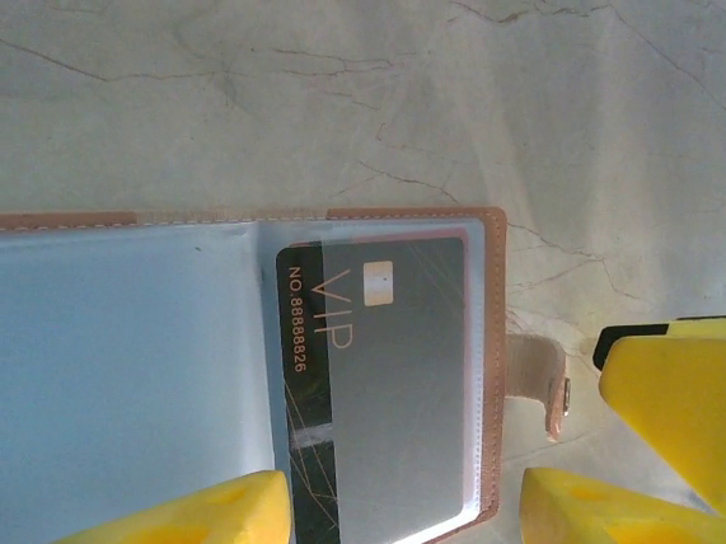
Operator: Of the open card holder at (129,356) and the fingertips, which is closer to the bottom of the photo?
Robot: The fingertips are closer to the bottom edge than the open card holder at (129,356).
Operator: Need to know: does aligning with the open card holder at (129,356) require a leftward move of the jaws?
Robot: yes
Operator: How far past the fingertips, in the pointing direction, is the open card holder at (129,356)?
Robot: Looking down the gripper's axis, the fingertips are behind the open card holder at (129,356) by 0.01 meters.
